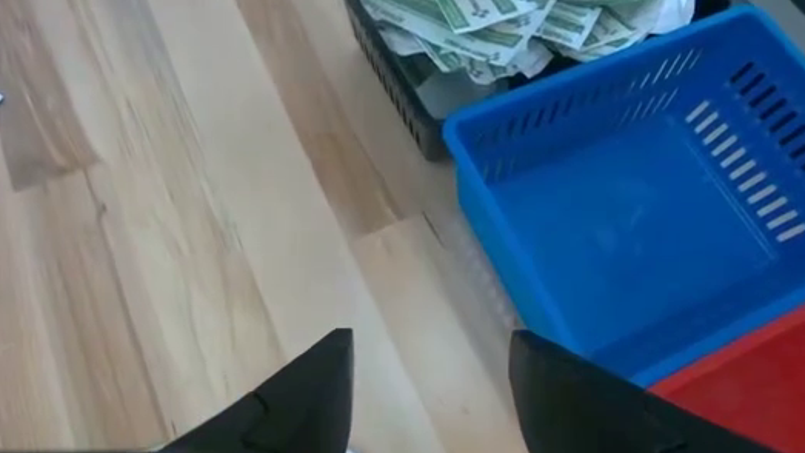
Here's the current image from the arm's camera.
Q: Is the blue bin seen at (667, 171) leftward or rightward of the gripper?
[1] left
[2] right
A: 2
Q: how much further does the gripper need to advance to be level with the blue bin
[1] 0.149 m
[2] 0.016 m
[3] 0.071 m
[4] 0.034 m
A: 1
